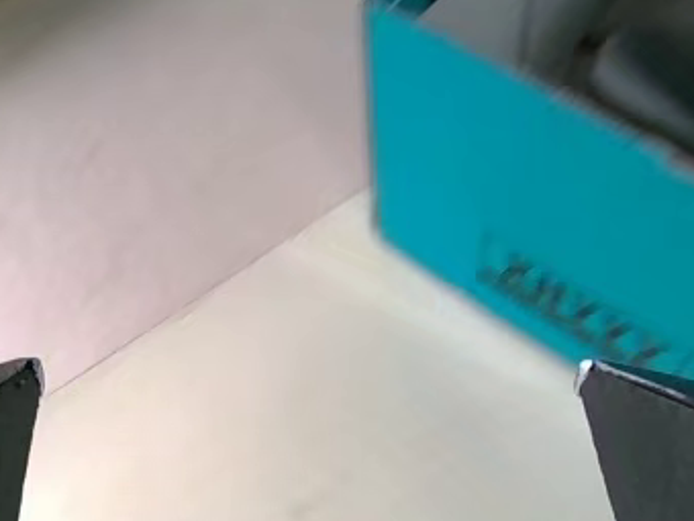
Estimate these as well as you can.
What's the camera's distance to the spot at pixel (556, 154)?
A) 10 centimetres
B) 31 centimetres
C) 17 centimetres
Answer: C
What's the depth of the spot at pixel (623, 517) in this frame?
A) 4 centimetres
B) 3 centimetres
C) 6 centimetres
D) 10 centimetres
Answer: D
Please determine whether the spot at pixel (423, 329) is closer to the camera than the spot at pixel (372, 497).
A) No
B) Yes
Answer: A
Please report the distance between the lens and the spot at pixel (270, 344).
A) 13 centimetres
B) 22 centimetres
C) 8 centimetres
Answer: B
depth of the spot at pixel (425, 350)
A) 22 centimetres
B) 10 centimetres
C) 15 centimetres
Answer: A
